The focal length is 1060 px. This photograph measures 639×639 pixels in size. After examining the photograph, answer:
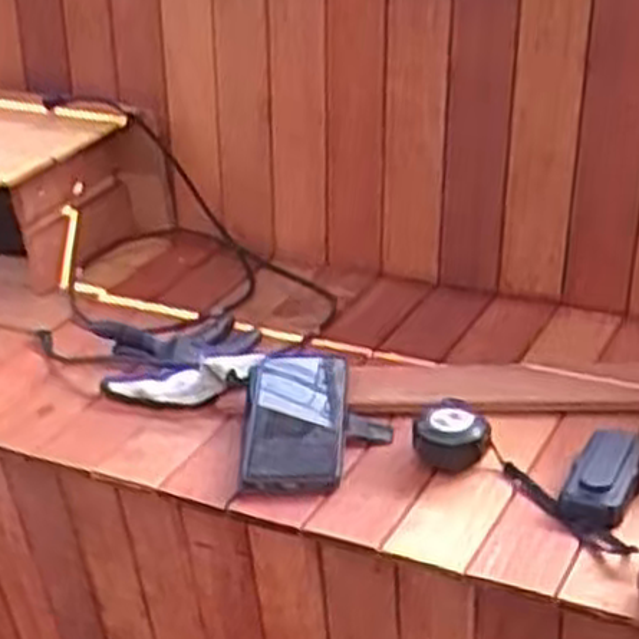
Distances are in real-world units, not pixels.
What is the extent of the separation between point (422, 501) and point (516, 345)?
10.68 inches

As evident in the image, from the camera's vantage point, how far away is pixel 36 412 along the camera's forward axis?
999 millimetres

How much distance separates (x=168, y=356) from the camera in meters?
1.02

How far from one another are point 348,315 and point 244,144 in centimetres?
25.2

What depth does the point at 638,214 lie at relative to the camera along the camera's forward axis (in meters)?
1.27

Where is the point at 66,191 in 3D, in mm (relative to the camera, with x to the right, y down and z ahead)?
(-270, -131, 1195)

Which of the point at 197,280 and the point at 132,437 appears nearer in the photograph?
the point at 132,437

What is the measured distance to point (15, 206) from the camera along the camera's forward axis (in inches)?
45.86

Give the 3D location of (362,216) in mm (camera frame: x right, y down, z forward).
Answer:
(49, -110, 1216)

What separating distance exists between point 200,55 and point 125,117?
0.420 ft

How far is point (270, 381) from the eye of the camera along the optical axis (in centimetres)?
96.2

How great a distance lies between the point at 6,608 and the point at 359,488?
19.41 inches

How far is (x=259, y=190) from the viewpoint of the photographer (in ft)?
4.16

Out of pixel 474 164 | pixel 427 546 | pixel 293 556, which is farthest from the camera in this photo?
pixel 474 164

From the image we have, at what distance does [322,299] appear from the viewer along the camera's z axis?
1160 millimetres

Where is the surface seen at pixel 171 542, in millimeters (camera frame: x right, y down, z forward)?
(-131, 196, 926)

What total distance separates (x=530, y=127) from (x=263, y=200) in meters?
0.31

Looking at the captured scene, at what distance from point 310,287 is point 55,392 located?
0.983 ft

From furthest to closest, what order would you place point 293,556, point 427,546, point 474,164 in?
point 474,164, point 293,556, point 427,546

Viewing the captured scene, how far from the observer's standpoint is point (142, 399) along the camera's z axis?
0.98 metres

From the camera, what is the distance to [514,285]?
1154 mm

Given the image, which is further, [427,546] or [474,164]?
[474,164]
